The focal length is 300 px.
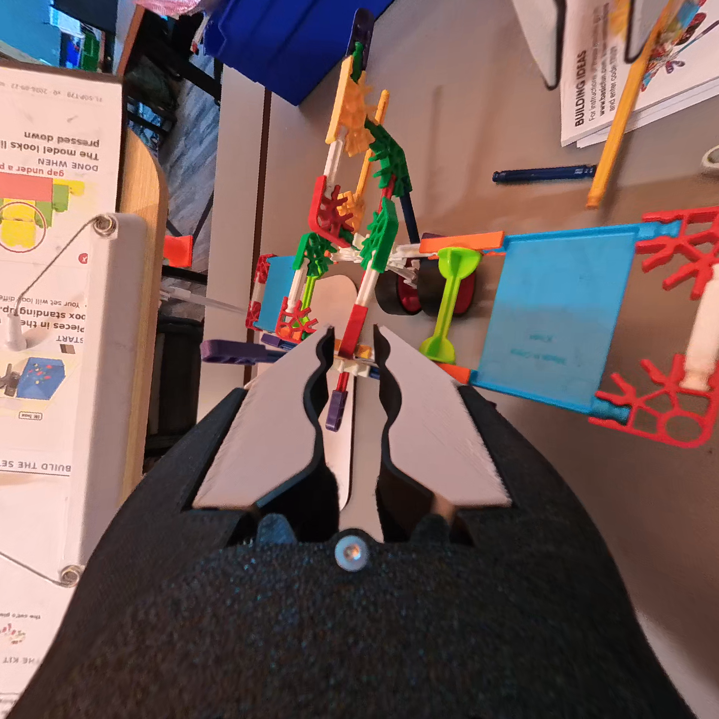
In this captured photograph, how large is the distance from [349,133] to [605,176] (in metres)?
0.125

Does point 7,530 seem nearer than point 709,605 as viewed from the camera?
No

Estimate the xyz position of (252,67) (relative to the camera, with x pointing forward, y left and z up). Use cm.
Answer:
(30.9, 11.0, 29.8)

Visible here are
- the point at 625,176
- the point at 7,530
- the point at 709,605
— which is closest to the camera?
the point at 709,605

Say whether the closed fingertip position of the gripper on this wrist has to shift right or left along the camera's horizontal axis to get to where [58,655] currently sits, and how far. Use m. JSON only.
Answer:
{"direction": "left", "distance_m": 0.044}

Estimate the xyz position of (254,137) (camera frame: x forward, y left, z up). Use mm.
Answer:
(434, 151, 320)

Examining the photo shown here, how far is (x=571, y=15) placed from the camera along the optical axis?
0.165 metres

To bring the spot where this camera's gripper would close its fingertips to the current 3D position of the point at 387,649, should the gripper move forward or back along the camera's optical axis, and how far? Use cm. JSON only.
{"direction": "back", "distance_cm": 11.1}

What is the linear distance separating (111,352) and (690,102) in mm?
309

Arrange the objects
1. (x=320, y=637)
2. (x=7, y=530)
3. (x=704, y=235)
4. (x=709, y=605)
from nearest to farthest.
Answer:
(x=320, y=637), (x=704, y=235), (x=709, y=605), (x=7, y=530)

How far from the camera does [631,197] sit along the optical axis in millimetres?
152

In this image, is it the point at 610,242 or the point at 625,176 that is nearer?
the point at 610,242

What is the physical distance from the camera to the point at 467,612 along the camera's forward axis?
45 mm

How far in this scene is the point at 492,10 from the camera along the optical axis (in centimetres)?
20.6

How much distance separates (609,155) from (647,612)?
216 millimetres

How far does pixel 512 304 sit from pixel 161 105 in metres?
5.023

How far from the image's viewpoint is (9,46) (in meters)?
4.268

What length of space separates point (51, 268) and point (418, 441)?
0.236 m

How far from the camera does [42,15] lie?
13.157 feet

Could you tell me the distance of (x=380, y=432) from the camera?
0.820ft

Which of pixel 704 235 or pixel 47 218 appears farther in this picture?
pixel 47 218

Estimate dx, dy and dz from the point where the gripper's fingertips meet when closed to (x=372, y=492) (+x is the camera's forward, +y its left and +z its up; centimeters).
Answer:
(10.0, -1.1, -12.7)

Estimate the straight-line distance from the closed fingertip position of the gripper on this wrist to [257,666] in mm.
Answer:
126

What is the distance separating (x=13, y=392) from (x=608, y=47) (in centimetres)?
37.6

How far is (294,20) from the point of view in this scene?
10.72 inches

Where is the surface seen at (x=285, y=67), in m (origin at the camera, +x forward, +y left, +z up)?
(0.313, 0.076, 0.303)

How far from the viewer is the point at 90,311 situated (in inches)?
6.33
